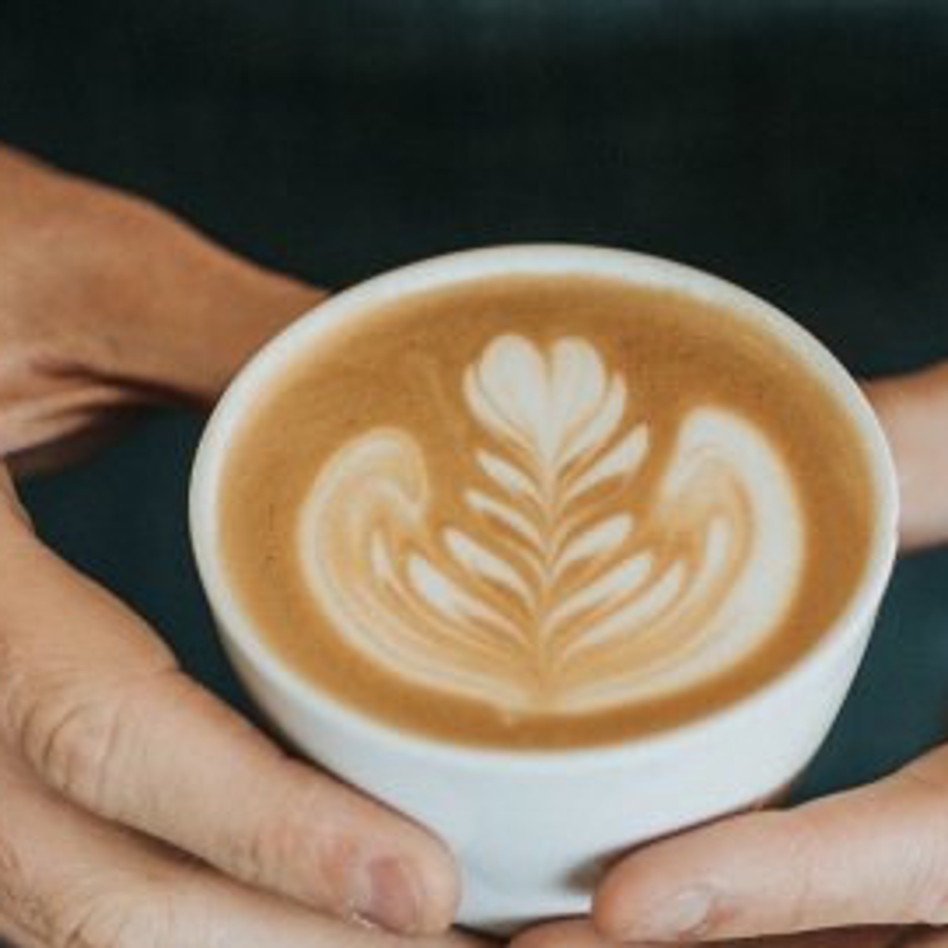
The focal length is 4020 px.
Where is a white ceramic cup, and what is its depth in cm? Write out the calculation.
Pixel: (568, 785)
Edge pixels: (337, 295), (666, 834)
Span in the image = √((666 − 337)² + (834 − 295)²) = 631 px
Actual span ≈ 8.2 cm
Depth = focal length × actual span ÷ span in the image = 4020 × 8.2 ÷ 631 = 52.2 cm
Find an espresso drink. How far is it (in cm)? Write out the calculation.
Pixel: (547, 512)
Edge pixels: (218, 526), (876, 498)
Span in the image = √((876 − 218)² + (526 − 498)²) = 659 px
Actual span ≈ 9.1 cm
Depth = focal length × actual span ÷ span in the image = 4020 × 9.1 ÷ 659 = 55.5 cm
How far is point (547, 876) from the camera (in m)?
0.533
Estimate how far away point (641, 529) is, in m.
0.557
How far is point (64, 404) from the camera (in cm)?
56.5
